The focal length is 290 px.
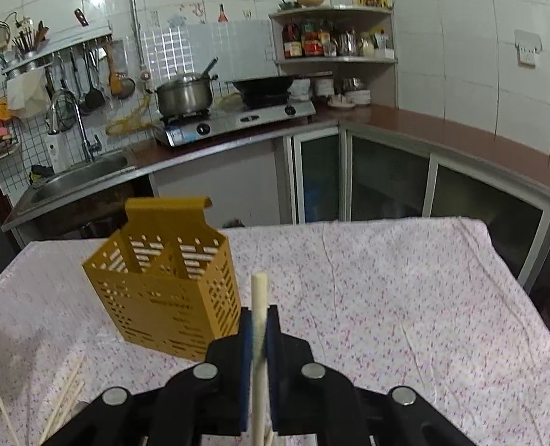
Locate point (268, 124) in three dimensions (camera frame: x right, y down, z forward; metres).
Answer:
(-0.026, -0.455, 1.297)

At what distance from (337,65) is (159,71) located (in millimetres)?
1143

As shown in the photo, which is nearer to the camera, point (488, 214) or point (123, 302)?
point (123, 302)

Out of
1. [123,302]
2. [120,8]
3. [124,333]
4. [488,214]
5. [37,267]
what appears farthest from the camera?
[120,8]

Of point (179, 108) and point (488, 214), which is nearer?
point (488, 214)

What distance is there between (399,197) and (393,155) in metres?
0.204

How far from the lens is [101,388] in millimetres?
265

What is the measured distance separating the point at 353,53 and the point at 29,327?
6.082 ft

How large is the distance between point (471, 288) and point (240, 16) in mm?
1795

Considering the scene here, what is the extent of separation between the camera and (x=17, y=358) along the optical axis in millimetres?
282

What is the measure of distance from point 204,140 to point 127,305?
3.201 ft

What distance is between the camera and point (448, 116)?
1.378 metres

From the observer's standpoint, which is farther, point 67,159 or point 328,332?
point 67,159

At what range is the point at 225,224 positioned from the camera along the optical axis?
4.413ft

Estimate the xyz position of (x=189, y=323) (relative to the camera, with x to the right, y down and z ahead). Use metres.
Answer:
(-0.084, 0.100, 0.270)

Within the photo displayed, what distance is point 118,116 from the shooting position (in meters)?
1.300

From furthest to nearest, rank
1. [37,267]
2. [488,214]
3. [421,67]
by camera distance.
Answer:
[421,67], [488,214], [37,267]

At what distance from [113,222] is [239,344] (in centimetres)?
134.6

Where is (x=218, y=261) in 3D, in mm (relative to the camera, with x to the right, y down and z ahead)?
(-54, 37, 279)

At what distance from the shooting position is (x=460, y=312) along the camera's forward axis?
0.324 metres

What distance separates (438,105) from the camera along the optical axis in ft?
4.601

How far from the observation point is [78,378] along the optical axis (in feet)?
0.898

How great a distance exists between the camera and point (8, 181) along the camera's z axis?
108.6 centimetres
